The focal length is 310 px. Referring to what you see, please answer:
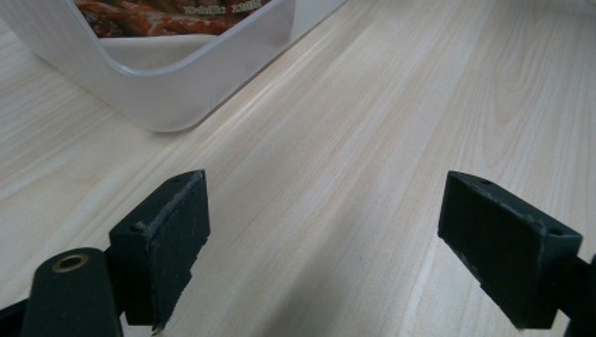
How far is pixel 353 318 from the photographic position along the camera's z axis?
0.131m

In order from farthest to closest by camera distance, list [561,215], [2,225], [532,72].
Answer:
[532,72]
[561,215]
[2,225]

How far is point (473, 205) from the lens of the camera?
79 millimetres

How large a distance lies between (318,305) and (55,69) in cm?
20.3

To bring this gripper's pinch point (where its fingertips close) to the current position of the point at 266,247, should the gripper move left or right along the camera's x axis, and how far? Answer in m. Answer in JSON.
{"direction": "left", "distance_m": 0.024}

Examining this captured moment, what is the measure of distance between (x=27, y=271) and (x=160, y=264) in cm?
10.5

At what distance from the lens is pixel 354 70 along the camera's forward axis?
8.47 inches

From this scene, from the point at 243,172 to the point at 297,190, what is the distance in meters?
0.030

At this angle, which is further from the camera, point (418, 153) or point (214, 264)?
point (418, 153)

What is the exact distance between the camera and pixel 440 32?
0.836 feet

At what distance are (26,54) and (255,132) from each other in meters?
0.152

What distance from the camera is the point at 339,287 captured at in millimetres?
137

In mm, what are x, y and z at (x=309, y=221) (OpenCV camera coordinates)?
(6, 26, 152)

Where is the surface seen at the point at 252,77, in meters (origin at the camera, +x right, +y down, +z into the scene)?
(-0.030, -0.060, 0.200)

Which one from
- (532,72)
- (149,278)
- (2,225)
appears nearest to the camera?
(149,278)

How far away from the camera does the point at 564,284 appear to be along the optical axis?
0.203 feet

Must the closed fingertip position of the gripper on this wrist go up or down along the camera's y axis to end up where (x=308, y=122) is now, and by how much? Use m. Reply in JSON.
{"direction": "up", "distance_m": 0.035}

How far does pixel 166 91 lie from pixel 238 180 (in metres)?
0.055

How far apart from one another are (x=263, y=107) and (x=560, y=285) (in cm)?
15.8

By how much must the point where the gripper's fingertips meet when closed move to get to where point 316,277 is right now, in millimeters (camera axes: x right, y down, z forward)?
(-1, 42, 25)

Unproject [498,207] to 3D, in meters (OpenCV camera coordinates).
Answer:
(0.047, 0.009, 0.071)

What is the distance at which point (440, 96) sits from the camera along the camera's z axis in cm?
21.2

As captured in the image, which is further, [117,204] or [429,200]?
[429,200]

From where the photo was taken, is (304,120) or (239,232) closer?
(239,232)

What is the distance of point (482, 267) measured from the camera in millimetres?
76

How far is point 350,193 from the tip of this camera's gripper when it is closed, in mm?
53

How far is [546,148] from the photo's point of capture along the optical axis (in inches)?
7.79
